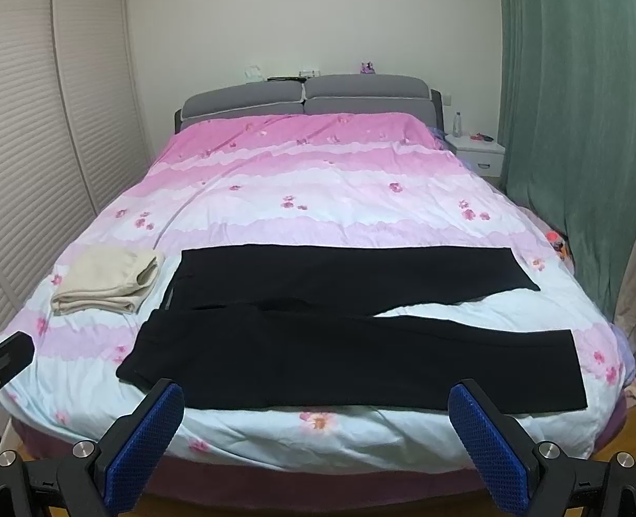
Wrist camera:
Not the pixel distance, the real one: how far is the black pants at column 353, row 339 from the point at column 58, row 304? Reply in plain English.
The direct distance between the black pants at column 353, row 339 and the point at column 58, row 304 works out to 79.3 cm.
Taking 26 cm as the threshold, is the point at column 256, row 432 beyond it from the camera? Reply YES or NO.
YES
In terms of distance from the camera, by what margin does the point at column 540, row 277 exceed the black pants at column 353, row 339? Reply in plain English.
The difference in camera distance, the point at column 540, row 277 minus the black pants at column 353, row 339, is 11.2 cm.
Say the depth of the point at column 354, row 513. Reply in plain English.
Along the camera's viewing axis, the point at column 354, row 513 is 69.0 cm out.
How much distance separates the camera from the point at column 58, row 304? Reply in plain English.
In camera coordinates, the point at column 58, row 304 has a depth of 66.7 cm.
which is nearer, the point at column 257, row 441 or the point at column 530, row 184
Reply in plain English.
Comparing the point at column 257, row 441 with the point at column 530, row 184, the nearer to the camera is the point at column 257, row 441.
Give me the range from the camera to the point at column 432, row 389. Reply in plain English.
In this image, the depth of the point at column 432, row 389 is roughly 46.6 cm.
